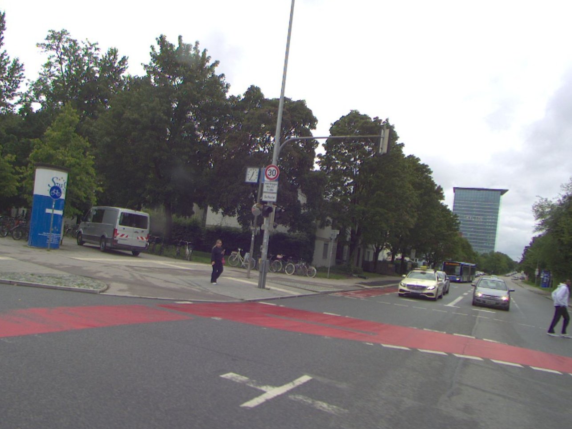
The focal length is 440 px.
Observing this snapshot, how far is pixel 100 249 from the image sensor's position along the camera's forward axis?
907 inches

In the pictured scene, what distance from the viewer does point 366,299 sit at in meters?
18.4

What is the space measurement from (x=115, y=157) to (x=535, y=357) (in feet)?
92.3

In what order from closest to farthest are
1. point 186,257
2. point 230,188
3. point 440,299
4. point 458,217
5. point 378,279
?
point 440,299, point 186,257, point 230,188, point 378,279, point 458,217

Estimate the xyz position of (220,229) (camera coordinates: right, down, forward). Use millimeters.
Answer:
(-5975, 1332, 39667)

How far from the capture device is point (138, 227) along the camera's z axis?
72.0 feet

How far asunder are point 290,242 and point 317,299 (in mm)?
20350

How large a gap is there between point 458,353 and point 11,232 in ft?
78.6

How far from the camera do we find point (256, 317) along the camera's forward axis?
394 inches

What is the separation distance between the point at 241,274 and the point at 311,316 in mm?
10315

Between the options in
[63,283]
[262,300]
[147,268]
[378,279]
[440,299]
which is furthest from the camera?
[378,279]

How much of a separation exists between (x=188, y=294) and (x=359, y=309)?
18.8 feet

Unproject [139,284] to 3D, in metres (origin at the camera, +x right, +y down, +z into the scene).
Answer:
(-4.57, 2.09, 13.30)

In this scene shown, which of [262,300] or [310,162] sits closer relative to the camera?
[262,300]

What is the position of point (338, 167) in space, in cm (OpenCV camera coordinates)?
(462, -398, 4044)

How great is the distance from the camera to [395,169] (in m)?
34.3

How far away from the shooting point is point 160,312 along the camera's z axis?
338 inches

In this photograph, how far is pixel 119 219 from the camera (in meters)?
21.3

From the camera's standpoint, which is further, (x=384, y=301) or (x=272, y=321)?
(x=384, y=301)

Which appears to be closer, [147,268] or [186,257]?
[147,268]

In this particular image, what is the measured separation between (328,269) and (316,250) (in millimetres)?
4835

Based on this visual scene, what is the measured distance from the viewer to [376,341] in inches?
348

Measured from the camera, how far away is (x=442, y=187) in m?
56.9
